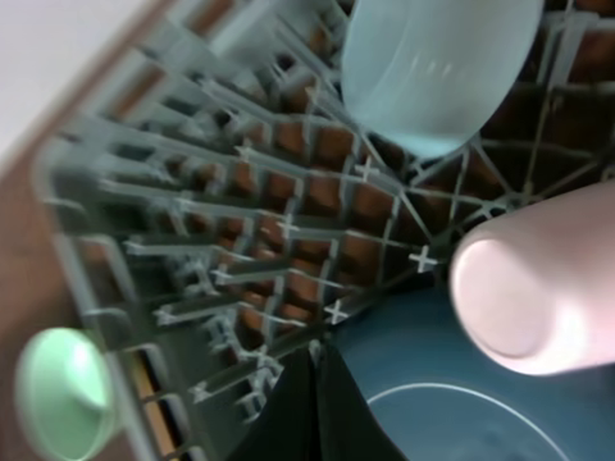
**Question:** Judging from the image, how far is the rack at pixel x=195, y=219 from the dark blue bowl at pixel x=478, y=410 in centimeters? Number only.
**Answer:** 26.6

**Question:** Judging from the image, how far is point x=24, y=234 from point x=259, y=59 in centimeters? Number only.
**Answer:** 36.3

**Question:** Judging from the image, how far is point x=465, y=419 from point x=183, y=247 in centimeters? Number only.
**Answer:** 22.4

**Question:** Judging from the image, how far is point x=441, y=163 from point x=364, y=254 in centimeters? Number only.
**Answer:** 8.1

